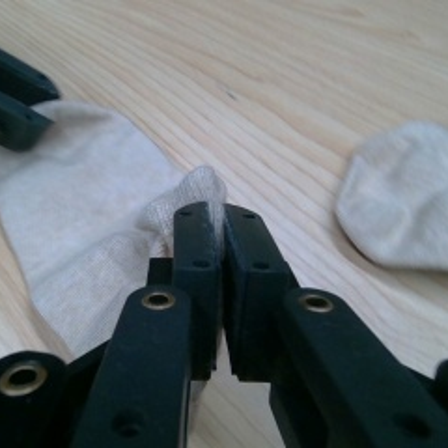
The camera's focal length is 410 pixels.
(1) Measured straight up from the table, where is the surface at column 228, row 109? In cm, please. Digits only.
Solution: 0.0
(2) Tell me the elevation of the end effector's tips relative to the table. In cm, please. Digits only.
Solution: 4.6
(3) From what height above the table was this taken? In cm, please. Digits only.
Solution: 14.2
